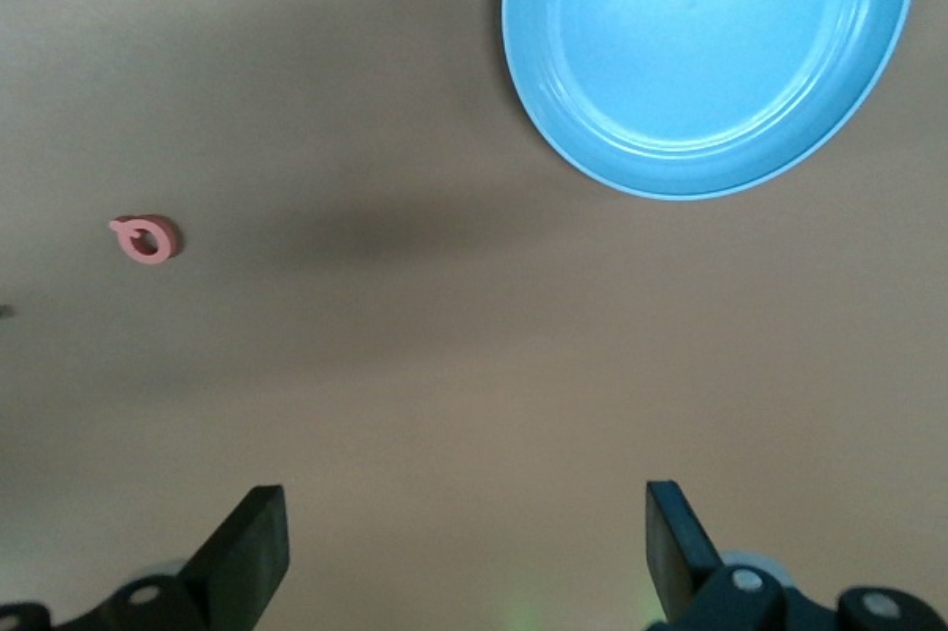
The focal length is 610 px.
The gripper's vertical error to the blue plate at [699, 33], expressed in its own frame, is 16.4 centimetres up.
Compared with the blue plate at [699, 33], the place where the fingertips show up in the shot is lower.
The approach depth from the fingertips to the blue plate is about 17.6 centimetres.
